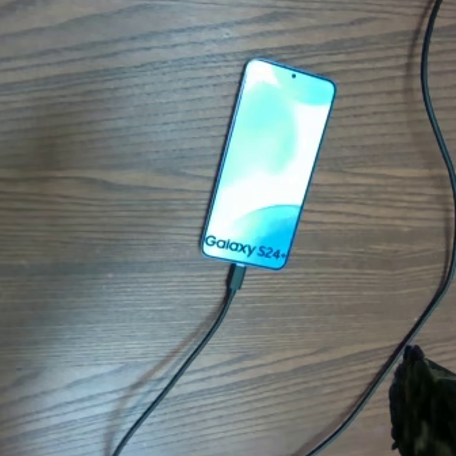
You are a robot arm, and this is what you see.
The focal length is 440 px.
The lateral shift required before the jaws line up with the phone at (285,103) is 7.3 cm right.
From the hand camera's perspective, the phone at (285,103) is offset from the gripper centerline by 0.3 cm up.
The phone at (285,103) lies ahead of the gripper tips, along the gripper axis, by 27.5 cm.
